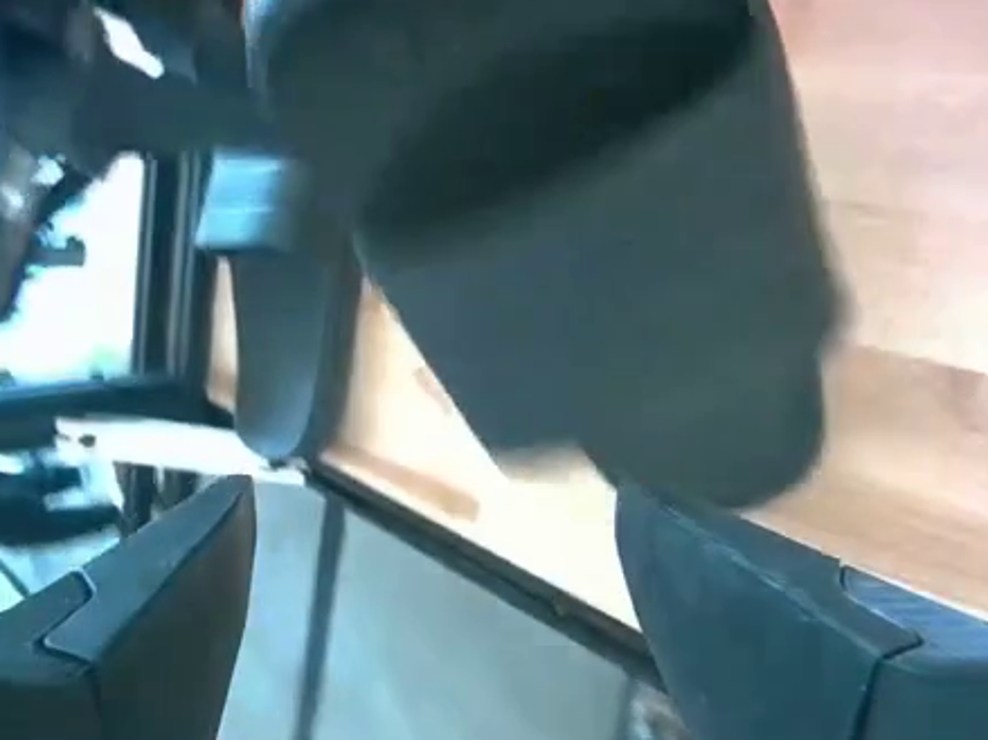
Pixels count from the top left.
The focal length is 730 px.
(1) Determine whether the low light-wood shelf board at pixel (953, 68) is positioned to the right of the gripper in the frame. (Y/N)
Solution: Y
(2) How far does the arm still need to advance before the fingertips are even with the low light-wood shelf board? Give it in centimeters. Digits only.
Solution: 14.6
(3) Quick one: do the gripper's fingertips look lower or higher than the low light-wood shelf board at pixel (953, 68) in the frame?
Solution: lower
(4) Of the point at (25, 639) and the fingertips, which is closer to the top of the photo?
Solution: the fingertips
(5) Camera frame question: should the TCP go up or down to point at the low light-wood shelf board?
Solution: up
